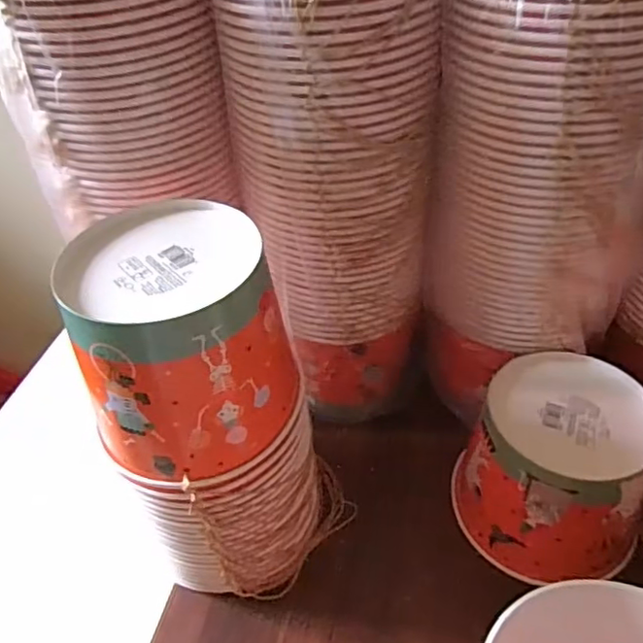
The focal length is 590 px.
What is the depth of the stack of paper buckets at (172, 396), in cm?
46.6
